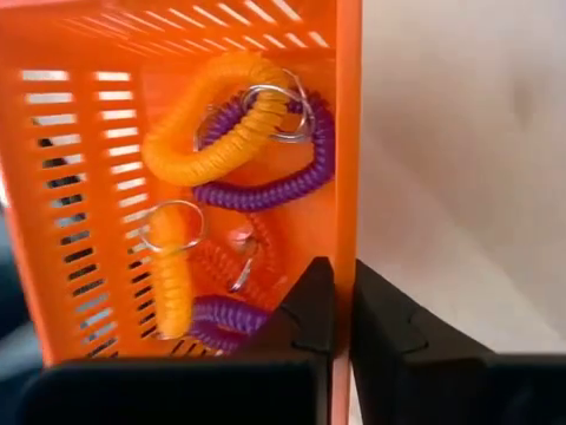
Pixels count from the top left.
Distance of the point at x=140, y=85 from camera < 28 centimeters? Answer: yes
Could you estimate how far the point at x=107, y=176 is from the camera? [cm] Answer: around 17.5 centimeters
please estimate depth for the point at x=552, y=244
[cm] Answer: around 14.5 centimeters
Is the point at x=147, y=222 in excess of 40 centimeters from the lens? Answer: no
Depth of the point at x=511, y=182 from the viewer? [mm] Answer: around 147 millimeters
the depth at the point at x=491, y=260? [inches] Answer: around 6.2 inches
